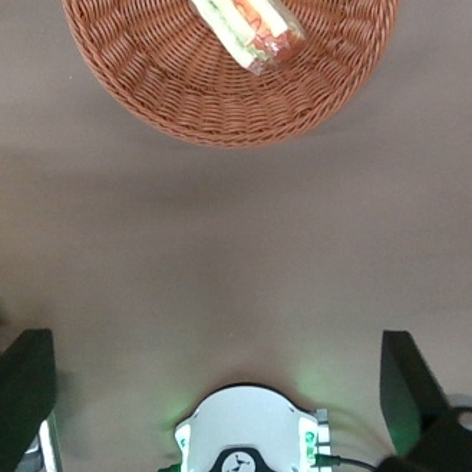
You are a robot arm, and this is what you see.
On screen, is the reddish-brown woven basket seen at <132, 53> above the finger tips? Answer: Yes.
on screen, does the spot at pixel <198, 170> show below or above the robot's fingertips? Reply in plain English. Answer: The spot at pixel <198, 170> appears above the robot's fingertips in the image.
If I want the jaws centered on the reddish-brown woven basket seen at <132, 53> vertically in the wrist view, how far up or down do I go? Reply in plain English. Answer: That's 9.2 centimeters up, gripper frame.
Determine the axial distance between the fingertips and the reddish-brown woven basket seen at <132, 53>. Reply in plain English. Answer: About 39.1 centimeters.
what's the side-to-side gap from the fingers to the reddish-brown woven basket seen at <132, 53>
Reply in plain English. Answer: 11.1 centimeters left.
